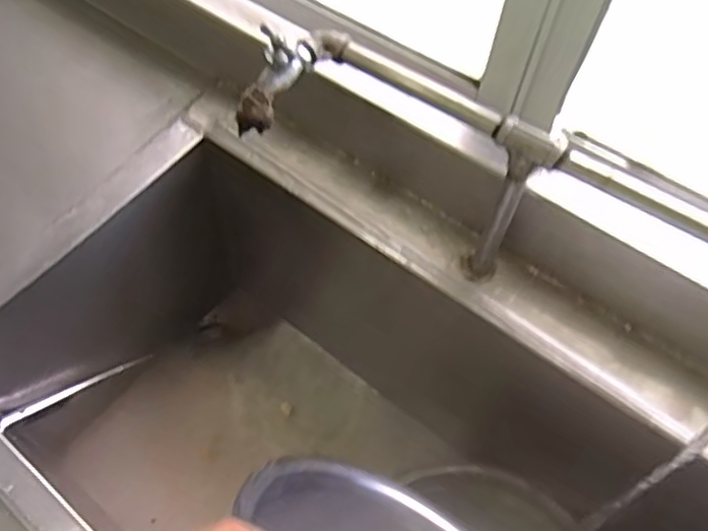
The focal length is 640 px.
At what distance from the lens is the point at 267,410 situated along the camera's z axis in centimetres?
108.4

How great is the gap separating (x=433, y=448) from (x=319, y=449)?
218mm

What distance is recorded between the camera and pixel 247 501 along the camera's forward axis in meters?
0.57

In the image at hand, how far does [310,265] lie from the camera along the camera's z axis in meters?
1.17

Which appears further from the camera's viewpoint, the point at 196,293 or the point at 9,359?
the point at 196,293

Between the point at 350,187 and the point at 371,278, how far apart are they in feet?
1.11

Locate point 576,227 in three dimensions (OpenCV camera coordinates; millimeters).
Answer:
(244, -37, 769)

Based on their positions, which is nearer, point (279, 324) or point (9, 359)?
point (9, 359)

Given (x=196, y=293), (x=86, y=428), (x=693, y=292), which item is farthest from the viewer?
(x=196, y=293)

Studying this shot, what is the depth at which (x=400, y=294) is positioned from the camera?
115.4 cm

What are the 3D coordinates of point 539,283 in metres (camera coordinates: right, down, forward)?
(0.211, 0.026, 0.783)

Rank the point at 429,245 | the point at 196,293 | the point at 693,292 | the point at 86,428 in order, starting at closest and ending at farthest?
the point at 693,292 < the point at 429,245 < the point at 86,428 < the point at 196,293

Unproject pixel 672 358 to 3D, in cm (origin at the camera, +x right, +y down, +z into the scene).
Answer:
(32.7, 10.2, 71.0)

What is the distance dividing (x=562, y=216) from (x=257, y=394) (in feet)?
1.93

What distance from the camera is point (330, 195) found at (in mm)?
844

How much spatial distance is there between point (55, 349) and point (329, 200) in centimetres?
45.8

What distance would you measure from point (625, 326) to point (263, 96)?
459mm

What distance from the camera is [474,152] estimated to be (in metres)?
0.75

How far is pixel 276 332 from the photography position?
3.857 ft

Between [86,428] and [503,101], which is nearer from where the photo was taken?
[503,101]

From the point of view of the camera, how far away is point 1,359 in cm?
80.4

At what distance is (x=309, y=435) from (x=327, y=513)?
1.171 ft

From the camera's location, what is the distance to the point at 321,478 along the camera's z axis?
68.6 cm
